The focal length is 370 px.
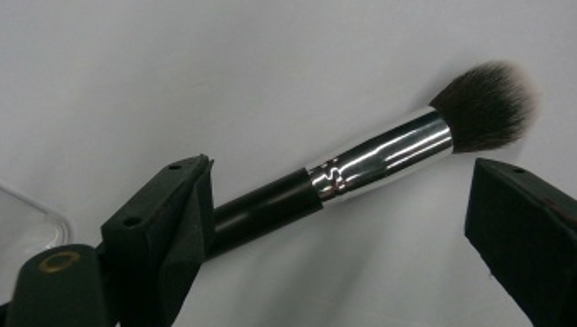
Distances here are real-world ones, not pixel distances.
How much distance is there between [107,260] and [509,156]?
144 millimetres

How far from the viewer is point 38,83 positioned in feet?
0.506

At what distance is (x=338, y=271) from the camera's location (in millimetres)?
143

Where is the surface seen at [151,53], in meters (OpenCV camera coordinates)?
(-0.056, -0.045, 0.153)

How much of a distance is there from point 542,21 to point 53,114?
20.4cm

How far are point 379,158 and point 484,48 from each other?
69 mm

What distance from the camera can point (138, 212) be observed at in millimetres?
70

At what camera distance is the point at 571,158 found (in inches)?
5.59

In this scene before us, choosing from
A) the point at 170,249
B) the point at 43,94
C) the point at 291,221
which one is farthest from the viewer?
the point at 43,94

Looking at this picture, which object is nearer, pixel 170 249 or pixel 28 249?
pixel 170 249

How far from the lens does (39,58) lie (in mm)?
155

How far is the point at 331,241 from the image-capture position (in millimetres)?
144

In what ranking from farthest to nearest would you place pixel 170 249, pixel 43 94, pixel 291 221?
pixel 43 94, pixel 291 221, pixel 170 249

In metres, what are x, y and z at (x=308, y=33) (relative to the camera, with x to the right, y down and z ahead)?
(0.008, -0.054, 0.150)

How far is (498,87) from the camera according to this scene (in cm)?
12.1

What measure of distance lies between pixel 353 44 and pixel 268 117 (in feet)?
0.150

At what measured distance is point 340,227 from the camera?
14.4cm

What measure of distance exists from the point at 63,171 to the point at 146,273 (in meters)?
0.108

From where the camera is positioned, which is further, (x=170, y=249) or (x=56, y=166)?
(x=56, y=166)

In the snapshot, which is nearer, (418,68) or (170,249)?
(170,249)

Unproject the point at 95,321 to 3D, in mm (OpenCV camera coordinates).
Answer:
(-26, 22, 51)

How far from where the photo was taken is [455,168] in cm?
14.4

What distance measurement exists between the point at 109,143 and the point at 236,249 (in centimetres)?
6.7
